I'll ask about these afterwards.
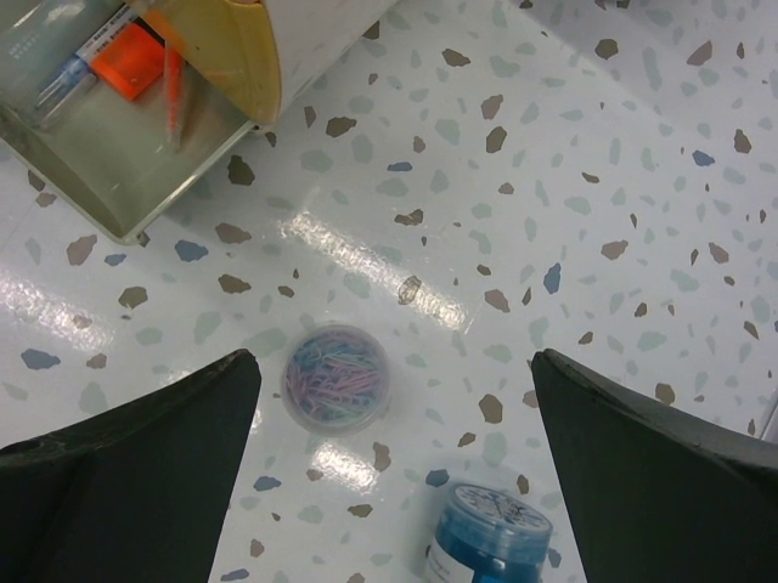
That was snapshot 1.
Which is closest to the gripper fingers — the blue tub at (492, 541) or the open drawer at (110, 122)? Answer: blue tub
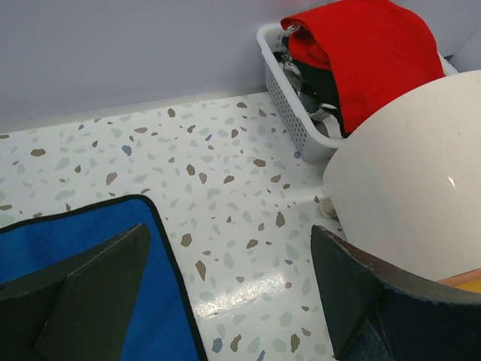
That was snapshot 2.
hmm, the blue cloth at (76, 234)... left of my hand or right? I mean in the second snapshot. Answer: left
